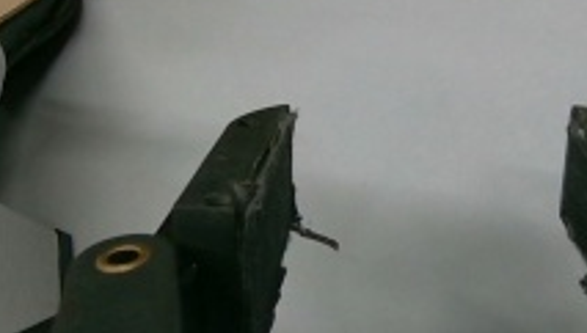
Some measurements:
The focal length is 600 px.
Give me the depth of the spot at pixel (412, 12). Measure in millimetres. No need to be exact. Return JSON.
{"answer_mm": 183}
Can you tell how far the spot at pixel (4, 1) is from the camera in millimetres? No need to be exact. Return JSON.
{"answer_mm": 205}
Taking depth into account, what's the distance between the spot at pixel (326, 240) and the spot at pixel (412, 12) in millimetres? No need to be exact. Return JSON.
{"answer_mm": 82}
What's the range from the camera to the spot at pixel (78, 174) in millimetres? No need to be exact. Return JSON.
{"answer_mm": 177}
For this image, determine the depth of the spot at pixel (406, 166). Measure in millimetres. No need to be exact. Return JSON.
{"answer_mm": 151}
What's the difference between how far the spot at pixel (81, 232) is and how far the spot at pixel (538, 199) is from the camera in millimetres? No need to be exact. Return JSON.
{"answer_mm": 29}
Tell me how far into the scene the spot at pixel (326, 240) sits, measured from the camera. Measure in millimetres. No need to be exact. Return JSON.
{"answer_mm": 144}
